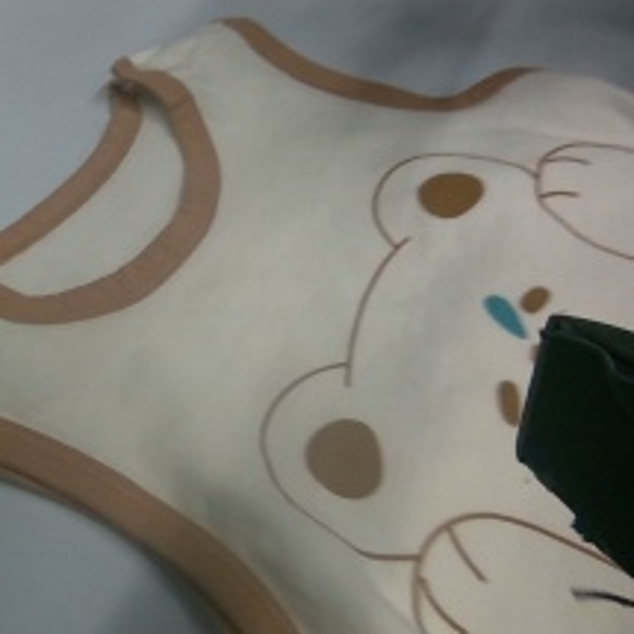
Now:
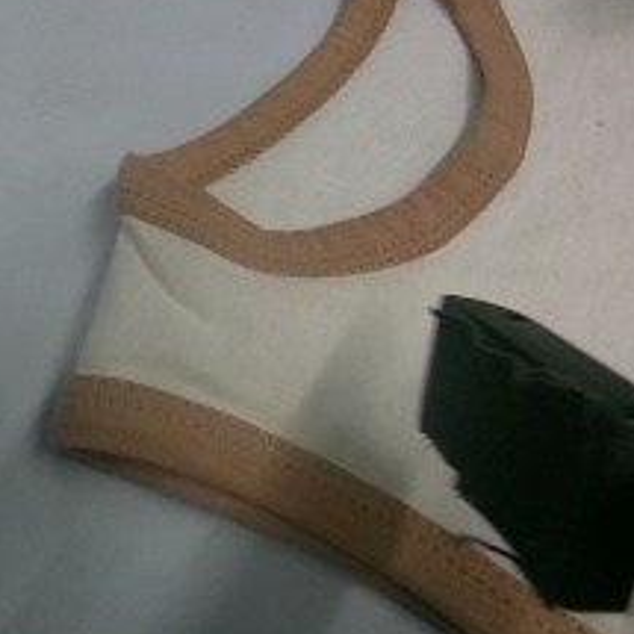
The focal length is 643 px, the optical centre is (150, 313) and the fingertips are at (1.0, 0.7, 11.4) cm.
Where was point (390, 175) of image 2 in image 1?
[117, 253]
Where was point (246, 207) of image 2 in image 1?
[15, 282]
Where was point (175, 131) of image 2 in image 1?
out of view
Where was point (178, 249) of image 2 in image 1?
out of view
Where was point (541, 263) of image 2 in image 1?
[206, 305]
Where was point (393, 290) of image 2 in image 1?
[104, 329]
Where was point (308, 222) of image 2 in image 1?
[57, 288]
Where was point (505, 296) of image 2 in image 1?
[178, 328]
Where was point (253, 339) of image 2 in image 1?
[2, 365]
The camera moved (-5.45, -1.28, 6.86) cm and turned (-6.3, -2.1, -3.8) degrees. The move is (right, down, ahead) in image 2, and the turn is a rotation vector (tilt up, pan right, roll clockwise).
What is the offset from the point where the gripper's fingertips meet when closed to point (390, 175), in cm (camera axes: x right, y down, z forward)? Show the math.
In image 1: (117, 253)
Lens distortion: small
With the camera's turn undone = (117, 253) rotated by (6.3, 2.1, 3.8) degrees = (147, 179)
Parallax in x = 147 - 390 = -243 px
Pixels from centre = 147 - 150 = -3 px
Depth = (focal length * move right - pixels from centre * move ahead) / parallax = (643 * (-5.45) - (-3) * 6.86) / (-243) = (-3504.35 - (-20.58)) / (-243) = -3483.77 / (-243) = 14.3 cm
Right of the camera = (x - centre x) * depth / focal length = (390 - 150) * 14.3 / 643 = 5.3 cm
Down from the camera = (y - centre y) * depth / focal length = (175 - 313) * 14.3 / 643 = -3.1 cm
From the fingertips = (right, down, depth) - fingertips = (5.3, -3.1, 14.3) - (1.0, 0.7, 11.4) = (4.3, -3.8, 2.9) cm
Is that point where the fingertips would close? no
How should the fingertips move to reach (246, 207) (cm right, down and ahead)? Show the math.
In image 1: (15, 282)
Lens distortion: small
With the camera's turn undone = (15, 282) rotated by (6.3, 2.1, 3.8) degrees = (43, 203)
Parallax in x = 43 - 246 = -203 px
Pixels from centre = 43 - 150 = -107 px
Depth = (focal length * move right - pixels from centre * move ahead) / parallax = (643 * (-5.45) - (-107) * 6.86) / (-203) = (-3504.35 - (-734.02)) / (-203) = -2770.33 / (-203) = 13.6 cm
Right of the camera = (x - centre x) * depth / focal length = (246 - 150) * 13.6 / 643 = 2.0 cm
Down from the camera = (y - centre y) * depth / focal length = (207 - 313) * 13.6 / 643 = -2.2 cm
From the fingertips = (right, down, depth) - fingertips = (2.0, -2.2, 13.6) - (1.0, 0.7, 11.4) = (1.0, -2.9, 2.2) cm
Is that point where the fingertips would close? no
